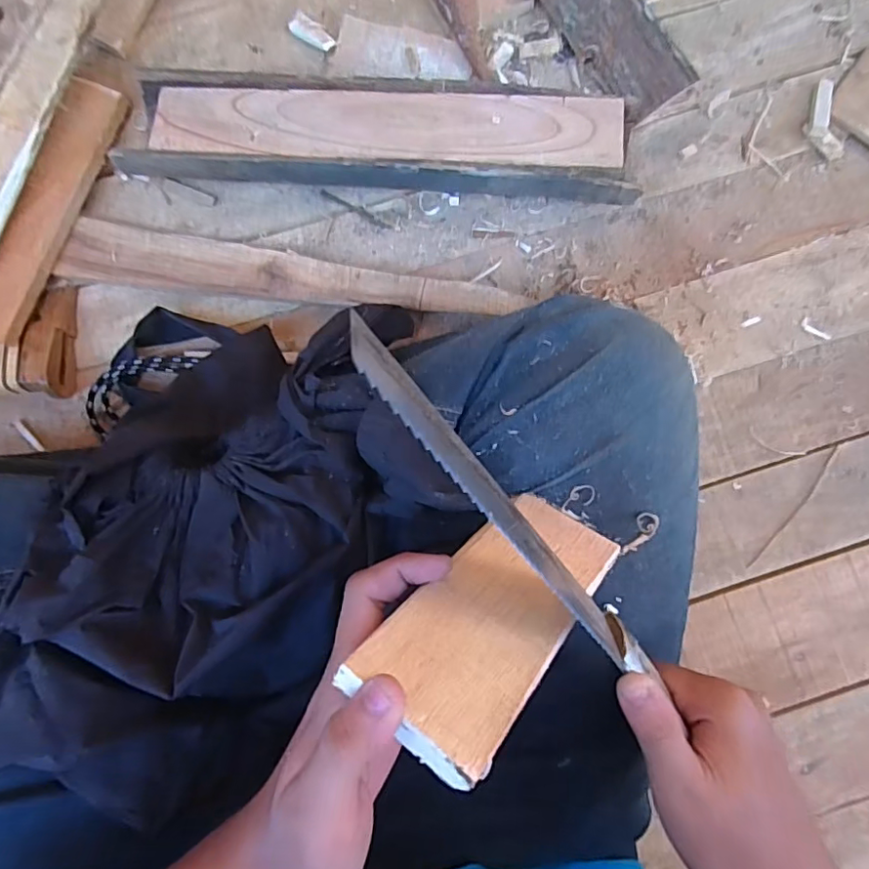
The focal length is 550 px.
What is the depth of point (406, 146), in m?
0.44
